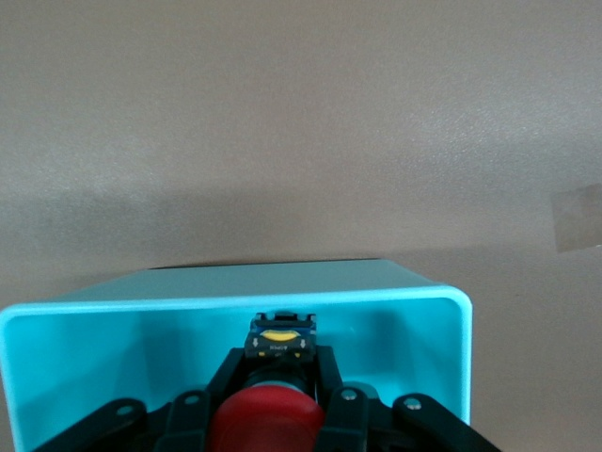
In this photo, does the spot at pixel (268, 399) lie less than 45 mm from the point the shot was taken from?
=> no
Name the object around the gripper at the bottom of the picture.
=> a light-blue plastic bin
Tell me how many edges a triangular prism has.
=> nine
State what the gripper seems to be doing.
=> placing an object into a container
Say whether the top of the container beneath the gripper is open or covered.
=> open
